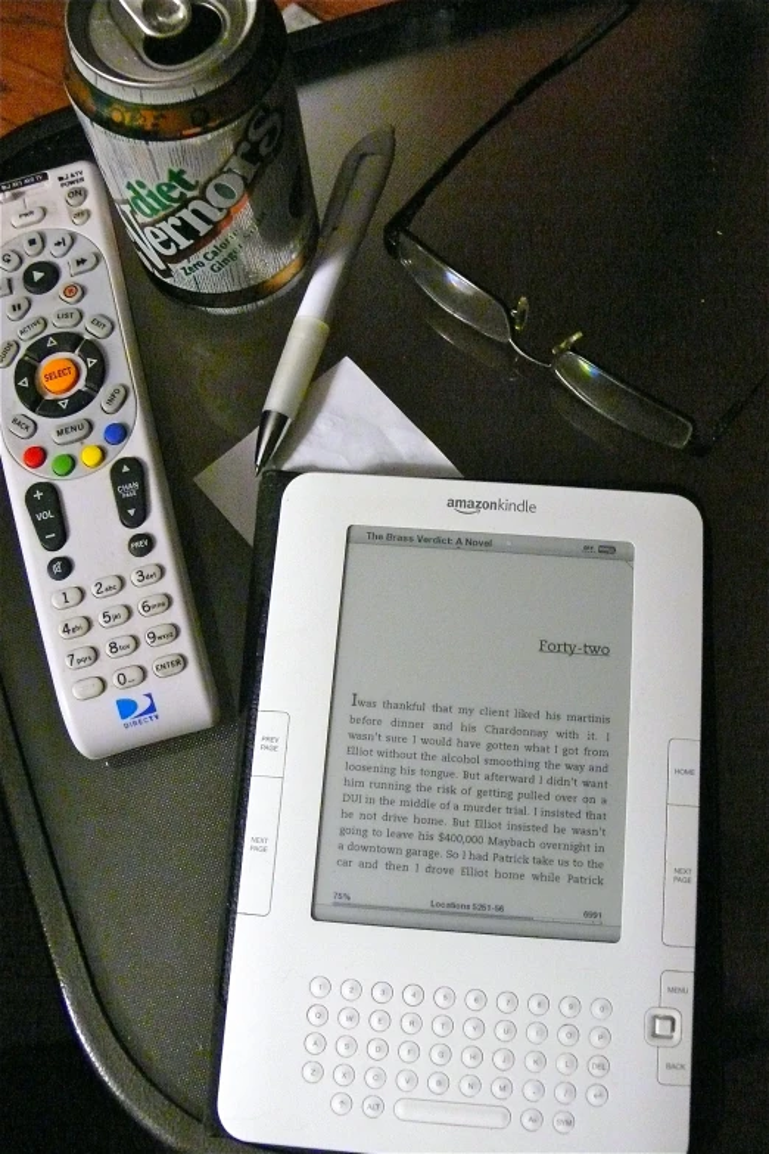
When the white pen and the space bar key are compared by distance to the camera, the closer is the space bar key.
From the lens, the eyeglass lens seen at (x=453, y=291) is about 518 millimetres away.
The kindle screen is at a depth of 452 millimetres.
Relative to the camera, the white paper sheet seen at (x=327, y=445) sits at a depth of 499 millimetres.
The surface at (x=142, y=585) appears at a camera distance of 476 millimetres.
